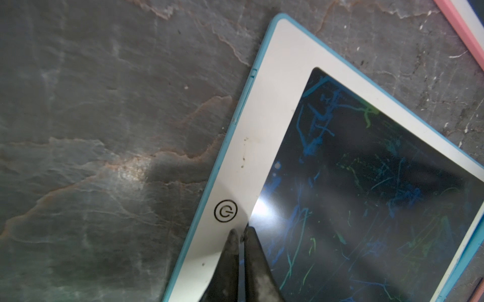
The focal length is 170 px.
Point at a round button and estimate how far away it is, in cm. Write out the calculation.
Pixel: (225, 208)
Opposite edges: (214, 214), (237, 207)
Size in the image = sqrt((237 - 214)^2 + (214 - 207)^2) = 24 px
Actual size: about 1.3 cm
Depth = focal length * actual size / size in the image = 170 * 1.3 / 24 = 9.2 cm
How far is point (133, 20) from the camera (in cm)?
7.0
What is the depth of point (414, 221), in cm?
13.8
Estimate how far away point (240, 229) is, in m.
0.097
